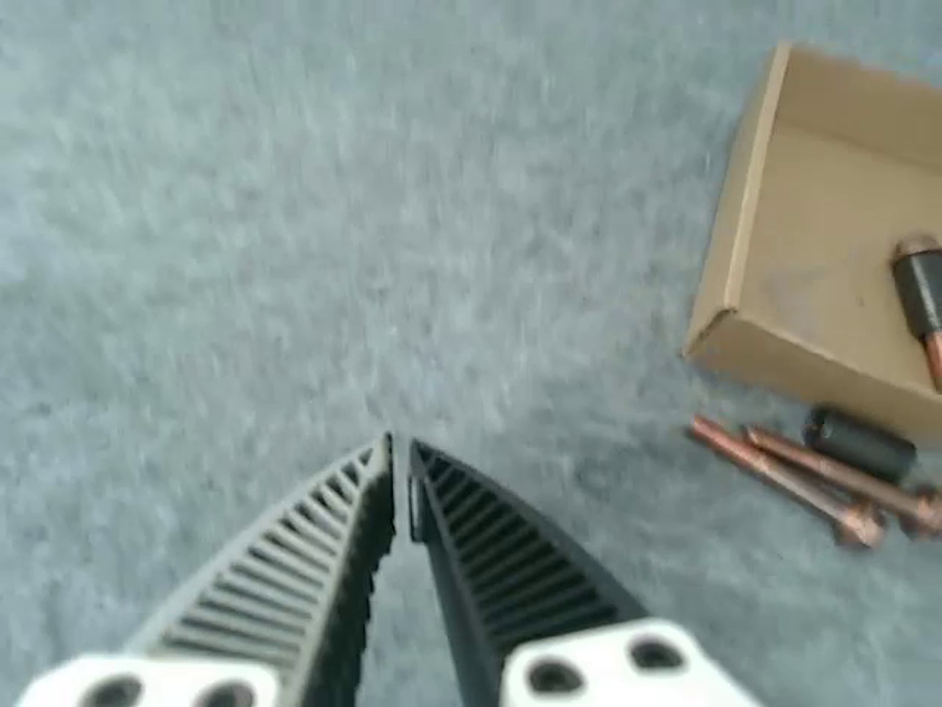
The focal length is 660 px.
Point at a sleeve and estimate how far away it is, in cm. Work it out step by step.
Pixel: (858, 438)
Endpoints: (850, 464), (869, 421)
Apparent size = sqrt((869 - 850)**2 + (464 - 421)**2) = 47 px
Physical size ~ 1.7 cm
Distance = focal length * physical size / apparent size = 660 * 1.7 / 47 = 23.9 cm
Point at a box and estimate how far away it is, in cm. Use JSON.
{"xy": [801, 366], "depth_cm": 22.8}
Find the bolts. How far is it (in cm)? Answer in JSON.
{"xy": [802, 488], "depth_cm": 23.0}
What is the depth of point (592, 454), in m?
0.236
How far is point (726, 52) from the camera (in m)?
0.309
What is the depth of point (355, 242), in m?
0.272
